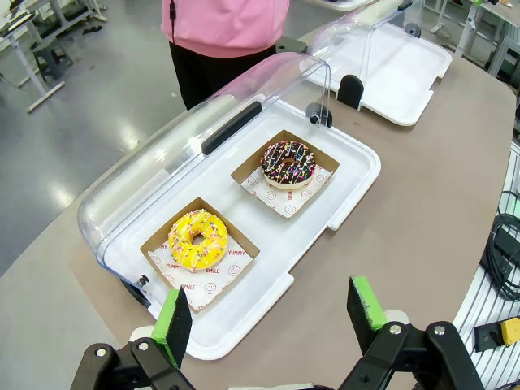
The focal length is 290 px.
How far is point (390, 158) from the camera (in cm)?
53.6
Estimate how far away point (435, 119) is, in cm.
59.0
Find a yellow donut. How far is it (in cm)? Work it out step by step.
Location: (192, 256)
Edges: (171, 253), (225, 226)
Apparent size = √((225 - 171)² + (253 - 226)²) = 60 px
True size ≈ 9.2 cm
Distance = focal length · true size / apparent size = 290 · 9.2 / 60 = 44.5 cm
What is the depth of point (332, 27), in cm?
51.1
